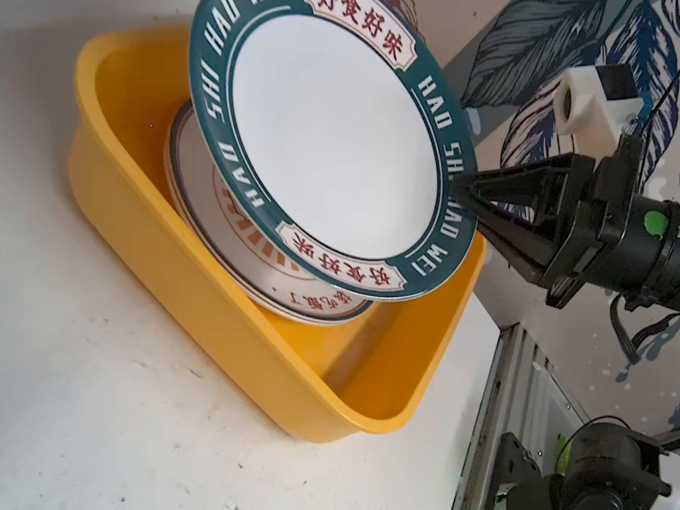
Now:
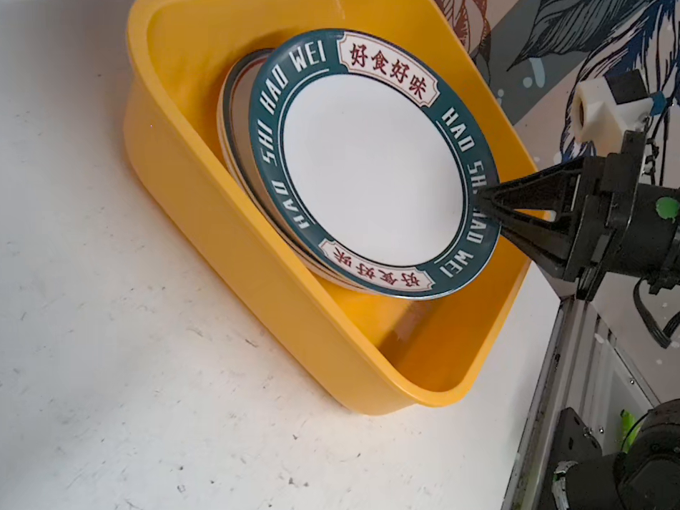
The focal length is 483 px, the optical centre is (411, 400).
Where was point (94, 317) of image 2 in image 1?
[33, 349]
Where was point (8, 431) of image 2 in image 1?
out of view
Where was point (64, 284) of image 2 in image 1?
[2, 316]
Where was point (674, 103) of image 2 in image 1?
hidden
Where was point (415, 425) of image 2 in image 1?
[360, 452]
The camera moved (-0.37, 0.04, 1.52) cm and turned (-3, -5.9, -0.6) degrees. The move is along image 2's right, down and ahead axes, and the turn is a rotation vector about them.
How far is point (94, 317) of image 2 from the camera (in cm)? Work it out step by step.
Match in image 1: (33, 349)
Lens distortion: small
With the camera's turn undone = (33, 349) rotated by (3, 5.9, 0.6) degrees = (106, 324)
Shift in x = 106 - 94 = 12 px
Pixels from centre = 106 - 411 = -305 px
Depth = (focal length * move right - pixels from centre * move ahead) / shift = (483 * (-0.37) - (-305) * 1.52) / 12 = (-178.71 - (-463.6)) / 12 = 284.89 / 12 = 23.7 cm
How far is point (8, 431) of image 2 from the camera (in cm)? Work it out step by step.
Match in image 1: out of view, so can't triangulate
Depth by eye ≈ 19.8 cm
